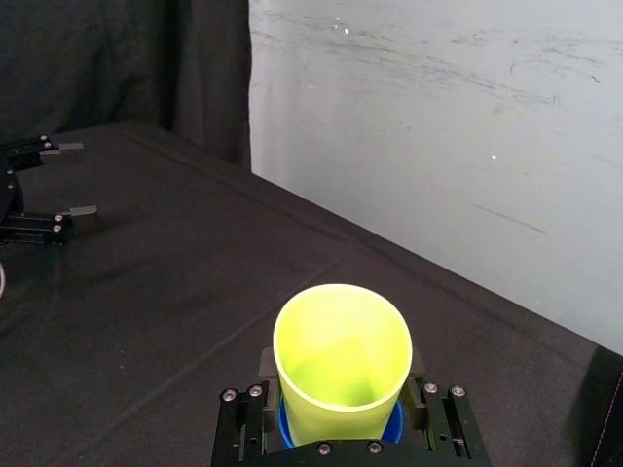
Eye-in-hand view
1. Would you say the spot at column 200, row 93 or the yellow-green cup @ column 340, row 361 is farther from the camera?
The spot at column 200, row 93 is the farther one.
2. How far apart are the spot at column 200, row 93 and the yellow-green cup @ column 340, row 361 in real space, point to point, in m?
About 0.754m.
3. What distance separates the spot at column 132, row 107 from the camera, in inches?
Maybe 29.1in.
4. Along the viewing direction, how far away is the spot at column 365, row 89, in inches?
I'd estimate 27.7in.
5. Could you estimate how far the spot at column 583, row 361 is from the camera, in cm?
Looks like 32.8cm.
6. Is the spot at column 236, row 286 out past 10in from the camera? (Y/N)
Y
